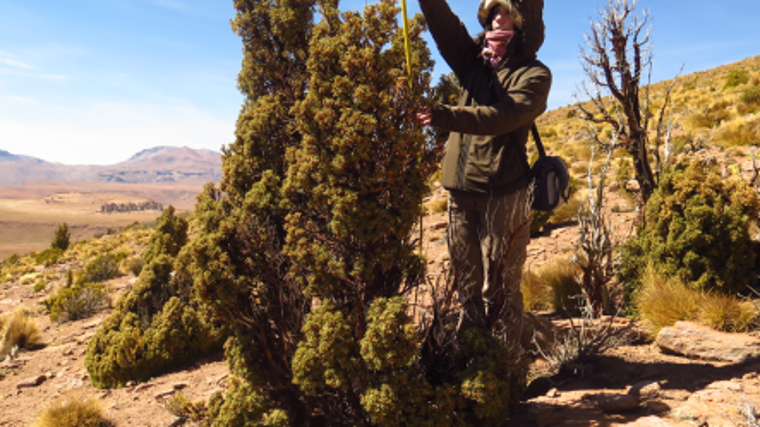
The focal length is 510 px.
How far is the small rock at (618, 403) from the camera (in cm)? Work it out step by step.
Edges: (597, 404), (640, 402)
Physical size ≈ 25.9 cm
Size in pixels = √((640 − 597)² + (404 − 402)²) = 43 px
Depth = focal length × physical size ÷ size in pixels = 510 × 25.9 ÷ 43 = 307.2 cm
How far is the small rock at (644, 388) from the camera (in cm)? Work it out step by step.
Edges: (627, 392), (660, 388)
Physical size ≈ 21.1 cm
Size in pixels = √((660 − 627)² + (392 − 388)²) = 33 px
Depth = focal length × physical size ÷ size in pixels = 510 × 21.1 ÷ 33 = 326.1 cm
